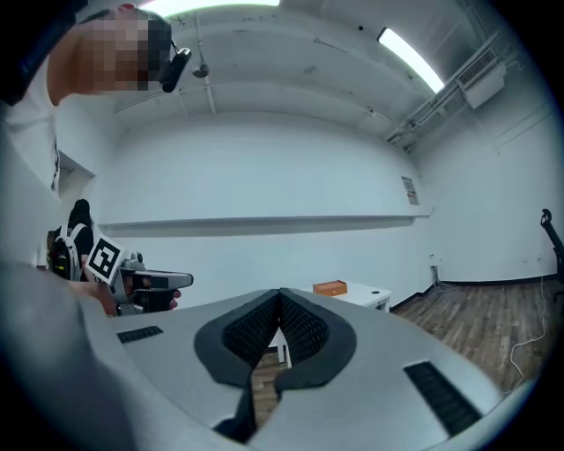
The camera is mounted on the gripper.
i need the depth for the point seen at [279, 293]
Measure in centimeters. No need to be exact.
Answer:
Its depth is about 10 centimeters.
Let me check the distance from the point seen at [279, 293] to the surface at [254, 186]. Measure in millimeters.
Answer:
Best guess: 1353 millimeters.
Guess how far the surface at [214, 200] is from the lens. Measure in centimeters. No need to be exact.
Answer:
123 centimeters, roughly.
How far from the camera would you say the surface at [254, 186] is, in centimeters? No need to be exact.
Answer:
It's roughly 134 centimeters from the lens.
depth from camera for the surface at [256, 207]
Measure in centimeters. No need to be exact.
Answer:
I'd estimate 130 centimeters.
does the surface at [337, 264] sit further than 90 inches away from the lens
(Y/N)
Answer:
N.
